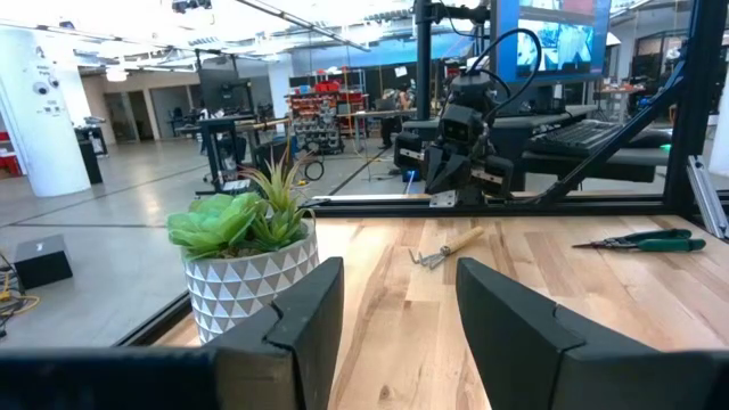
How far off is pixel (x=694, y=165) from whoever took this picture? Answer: Approximately 56.0 centimetres
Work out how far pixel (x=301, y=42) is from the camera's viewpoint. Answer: Approximately 449.5 centimetres
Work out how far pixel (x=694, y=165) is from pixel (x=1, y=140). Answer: Approximately 644.2 centimetres
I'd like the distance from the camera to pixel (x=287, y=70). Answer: Approximately 457.8 centimetres
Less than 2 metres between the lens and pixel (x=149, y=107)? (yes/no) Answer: No
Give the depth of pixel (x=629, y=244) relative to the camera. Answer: Approximately 44.5 centimetres
